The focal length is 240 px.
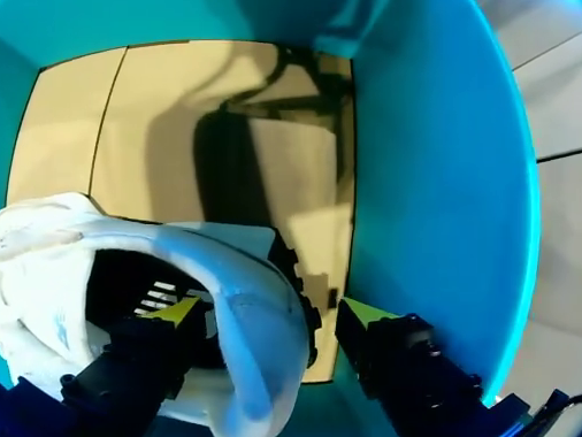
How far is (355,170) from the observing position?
0.589 feet

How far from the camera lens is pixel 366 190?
0.530 ft

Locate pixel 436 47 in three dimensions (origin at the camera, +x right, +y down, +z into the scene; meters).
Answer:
(0.071, -0.079, 0.078)

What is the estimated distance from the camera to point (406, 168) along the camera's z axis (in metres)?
0.12

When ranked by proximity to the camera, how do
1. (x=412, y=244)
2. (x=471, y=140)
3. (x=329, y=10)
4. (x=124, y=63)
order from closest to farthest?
(x=471, y=140) → (x=412, y=244) → (x=329, y=10) → (x=124, y=63)

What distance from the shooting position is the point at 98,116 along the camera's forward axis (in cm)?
14.6

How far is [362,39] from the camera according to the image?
0.508 ft

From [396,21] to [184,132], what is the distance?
0.17 metres

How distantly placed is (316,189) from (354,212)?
0.111 ft

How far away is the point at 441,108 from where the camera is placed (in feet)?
0.28

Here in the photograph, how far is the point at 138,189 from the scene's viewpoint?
153 millimetres

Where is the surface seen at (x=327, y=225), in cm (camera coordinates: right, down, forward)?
(2.6, 0.5, 17.5)

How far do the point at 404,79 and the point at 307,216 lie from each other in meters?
0.11

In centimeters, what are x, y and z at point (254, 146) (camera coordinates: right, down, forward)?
(-2.6, -5.2, 16.8)

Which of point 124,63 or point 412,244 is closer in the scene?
point 412,244

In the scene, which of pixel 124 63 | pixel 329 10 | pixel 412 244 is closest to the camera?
pixel 412 244

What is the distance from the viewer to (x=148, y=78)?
0.15 metres

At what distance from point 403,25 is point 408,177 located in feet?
0.31

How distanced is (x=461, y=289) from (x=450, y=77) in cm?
8.6

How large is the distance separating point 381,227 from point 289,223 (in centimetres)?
6.4

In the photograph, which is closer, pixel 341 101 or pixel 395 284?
pixel 395 284

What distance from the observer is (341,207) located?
17.7 cm

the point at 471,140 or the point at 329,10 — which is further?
the point at 329,10
